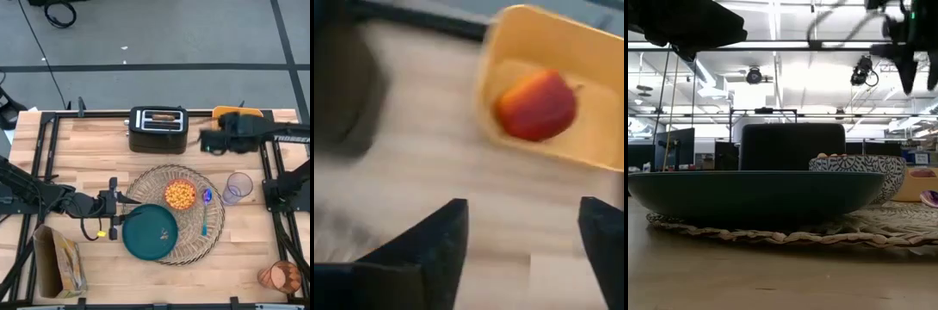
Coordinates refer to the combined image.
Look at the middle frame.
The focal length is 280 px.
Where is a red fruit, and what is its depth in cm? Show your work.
Position in the image: (536, 105)
Endpoints: (505, 131), (569, 87)
Size in pixels = √((569 − 505)² + (131 − 87)²) = 78 px
Actual size ≈ 8.1 cm
Depth = focal length × actual size / size in pixels = 280 × 8.1 / 78 = 29.1 cm
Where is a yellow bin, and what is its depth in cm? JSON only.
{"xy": [620, 112], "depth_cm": 35.8}
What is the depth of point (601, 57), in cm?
32.2
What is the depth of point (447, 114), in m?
0.334
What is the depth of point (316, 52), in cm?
18.5
